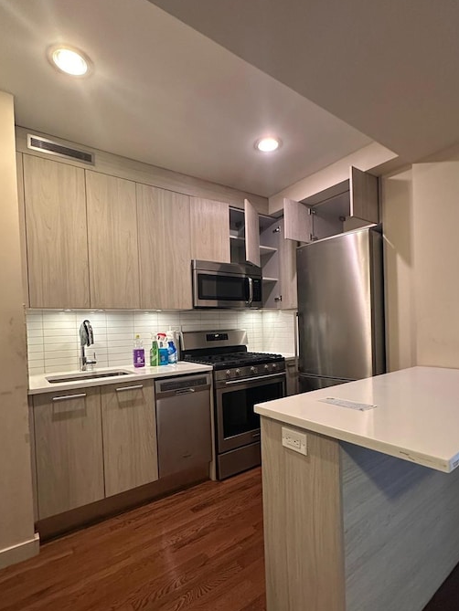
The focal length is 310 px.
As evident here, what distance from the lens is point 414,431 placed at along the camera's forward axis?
0.80 meters

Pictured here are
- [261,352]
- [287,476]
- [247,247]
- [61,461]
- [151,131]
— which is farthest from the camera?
[261,352]

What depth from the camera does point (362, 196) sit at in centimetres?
236

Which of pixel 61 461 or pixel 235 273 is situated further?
pixel 235 273

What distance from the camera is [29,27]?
148 centimetres

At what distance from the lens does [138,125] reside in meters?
2.16

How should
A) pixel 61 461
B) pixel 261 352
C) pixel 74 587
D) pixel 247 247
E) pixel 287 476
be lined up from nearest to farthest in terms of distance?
pixel 287 476 → pixel 74 587 → pixel 61 461 → pixel 247 247 → pixel 261 352

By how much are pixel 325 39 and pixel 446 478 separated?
6.30ft

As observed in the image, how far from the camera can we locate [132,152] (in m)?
2.48

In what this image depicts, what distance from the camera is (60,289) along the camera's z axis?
2.19 m

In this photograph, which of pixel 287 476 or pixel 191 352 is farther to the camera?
pixel 191 352

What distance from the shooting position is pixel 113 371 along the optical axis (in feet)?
7.92

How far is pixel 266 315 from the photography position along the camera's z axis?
3736mm

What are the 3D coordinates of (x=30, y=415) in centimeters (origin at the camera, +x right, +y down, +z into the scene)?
(-114, 64, 179)

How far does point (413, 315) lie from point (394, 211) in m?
0.83

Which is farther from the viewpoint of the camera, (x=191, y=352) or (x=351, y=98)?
(x=191, y=352)

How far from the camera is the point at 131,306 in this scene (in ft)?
8.13

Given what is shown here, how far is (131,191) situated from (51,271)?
88 centimetres

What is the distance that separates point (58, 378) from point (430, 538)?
2.34 metres

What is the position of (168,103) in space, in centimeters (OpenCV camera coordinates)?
(-35, -116, 195)

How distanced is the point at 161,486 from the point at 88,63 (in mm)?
2624

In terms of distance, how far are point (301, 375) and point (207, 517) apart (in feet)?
4.94

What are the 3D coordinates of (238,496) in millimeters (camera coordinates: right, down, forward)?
(67, 1411, 2147)
